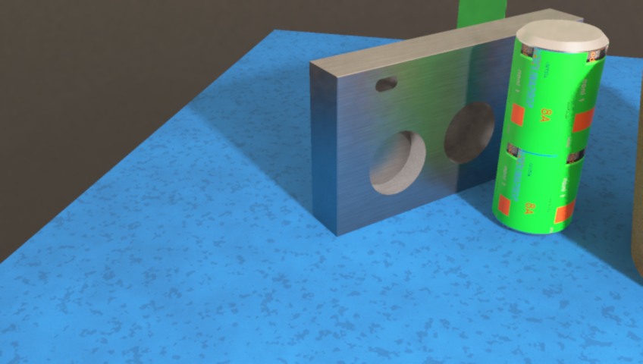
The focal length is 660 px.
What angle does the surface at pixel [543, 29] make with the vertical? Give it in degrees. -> 90°
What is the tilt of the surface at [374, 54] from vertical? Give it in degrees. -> 90°
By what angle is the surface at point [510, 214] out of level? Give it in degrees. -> 90°
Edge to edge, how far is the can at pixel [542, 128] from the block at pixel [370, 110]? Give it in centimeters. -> 3 centimetres
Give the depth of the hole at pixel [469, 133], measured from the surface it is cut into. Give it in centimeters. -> 2 centimetres
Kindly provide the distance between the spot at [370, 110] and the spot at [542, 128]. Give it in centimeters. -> 11 centimetres
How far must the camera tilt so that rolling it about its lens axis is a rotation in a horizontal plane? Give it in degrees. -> 60°
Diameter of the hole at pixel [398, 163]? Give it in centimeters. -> 5 centimetres
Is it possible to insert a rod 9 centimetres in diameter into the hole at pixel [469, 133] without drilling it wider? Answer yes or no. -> no
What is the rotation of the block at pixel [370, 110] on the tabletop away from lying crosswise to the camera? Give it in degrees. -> 31°
